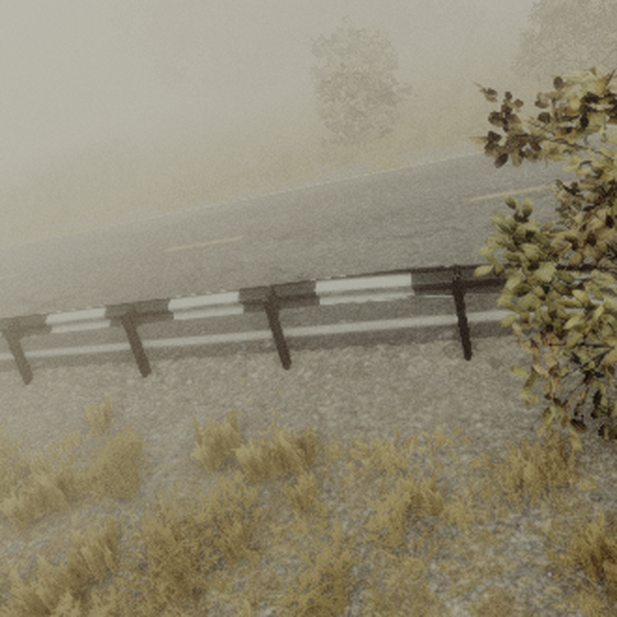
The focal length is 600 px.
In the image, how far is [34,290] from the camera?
11.7m

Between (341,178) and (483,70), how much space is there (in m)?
14.4

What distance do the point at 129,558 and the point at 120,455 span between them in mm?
1045

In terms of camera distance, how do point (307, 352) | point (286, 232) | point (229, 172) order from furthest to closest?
point (229, 172), point (286, 232), point (307, 352)

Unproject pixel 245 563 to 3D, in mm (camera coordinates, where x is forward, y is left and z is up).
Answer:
(4700, 485, -1771)

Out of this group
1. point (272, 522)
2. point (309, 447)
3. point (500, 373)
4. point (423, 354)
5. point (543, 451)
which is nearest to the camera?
point (543, 451)

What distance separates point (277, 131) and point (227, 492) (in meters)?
21.6

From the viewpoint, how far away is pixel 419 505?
4.80m

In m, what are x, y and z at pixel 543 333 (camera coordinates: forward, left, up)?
(4.23, -1.50, -0.11)

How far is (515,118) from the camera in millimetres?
3962

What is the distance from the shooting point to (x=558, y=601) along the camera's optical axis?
3968mm

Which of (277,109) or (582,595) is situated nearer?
(582,595)

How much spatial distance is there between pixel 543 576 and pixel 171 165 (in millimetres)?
23152

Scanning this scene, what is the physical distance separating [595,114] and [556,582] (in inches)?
107

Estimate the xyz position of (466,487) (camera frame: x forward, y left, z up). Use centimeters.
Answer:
(486, -111, -123)

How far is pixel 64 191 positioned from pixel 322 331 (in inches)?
670

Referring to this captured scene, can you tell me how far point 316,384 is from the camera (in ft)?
21.6

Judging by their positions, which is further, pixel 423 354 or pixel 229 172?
pixel 229 172

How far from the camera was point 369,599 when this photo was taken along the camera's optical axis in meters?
4.25

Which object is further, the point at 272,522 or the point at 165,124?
the point at 165,124
